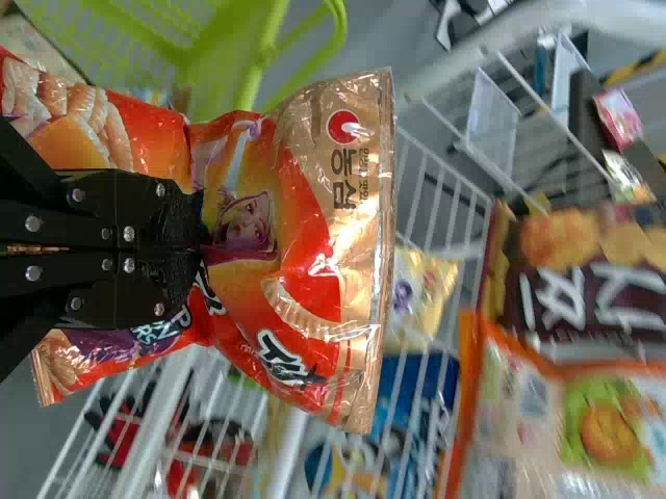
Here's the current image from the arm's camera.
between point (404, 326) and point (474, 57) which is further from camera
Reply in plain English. The more distant is point (404, 326).
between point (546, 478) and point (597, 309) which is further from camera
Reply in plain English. The more distant is point (597, 309).
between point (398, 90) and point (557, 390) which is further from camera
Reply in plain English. The more distant is point (398, 90).
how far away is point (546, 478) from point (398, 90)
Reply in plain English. I get 309 mm.
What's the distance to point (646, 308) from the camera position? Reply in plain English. Around 307 mm.
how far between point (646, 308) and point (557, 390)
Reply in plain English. That's roughly 99 mm.
